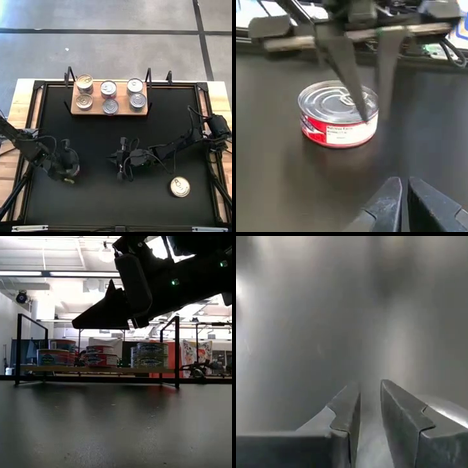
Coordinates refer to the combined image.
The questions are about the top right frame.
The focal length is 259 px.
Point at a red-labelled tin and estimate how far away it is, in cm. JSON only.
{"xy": [338, 115], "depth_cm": 24.8}
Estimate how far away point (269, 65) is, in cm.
39.0
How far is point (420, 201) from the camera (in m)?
0.081
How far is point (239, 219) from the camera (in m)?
0.187
